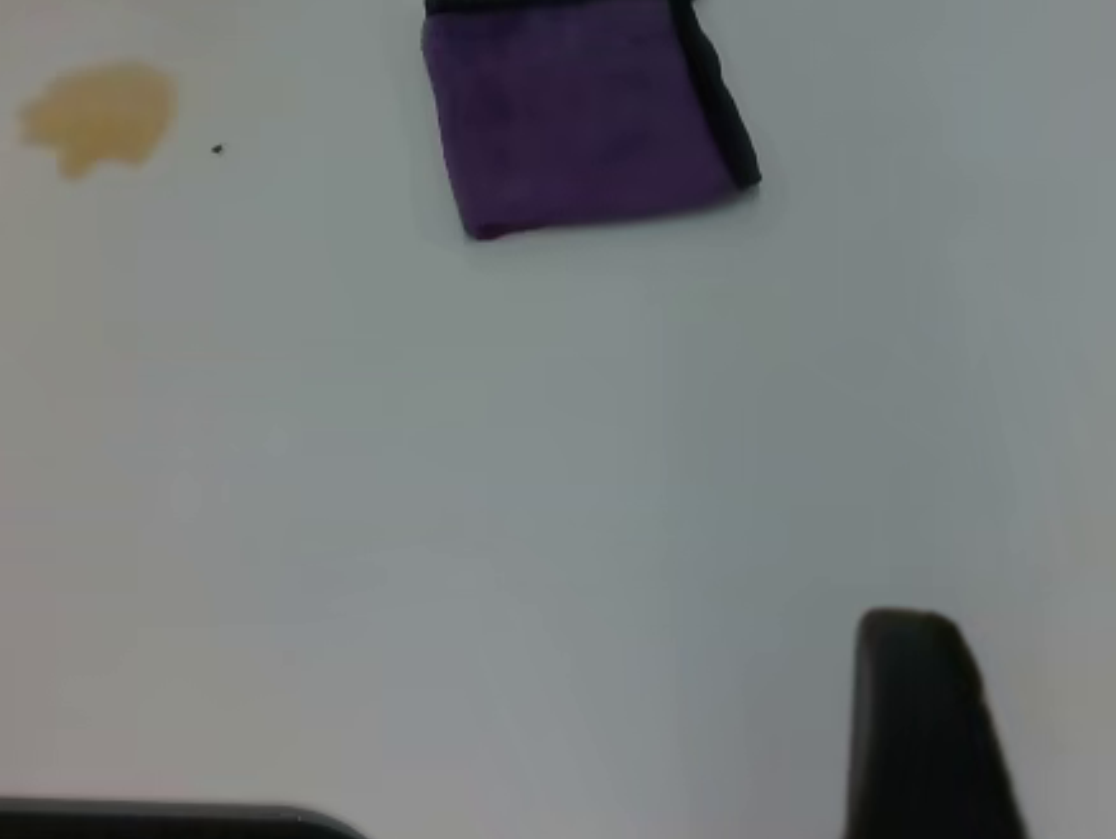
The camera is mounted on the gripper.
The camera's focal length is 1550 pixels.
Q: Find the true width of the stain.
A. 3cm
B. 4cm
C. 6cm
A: C
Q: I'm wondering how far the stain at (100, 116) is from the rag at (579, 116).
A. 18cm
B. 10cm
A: A
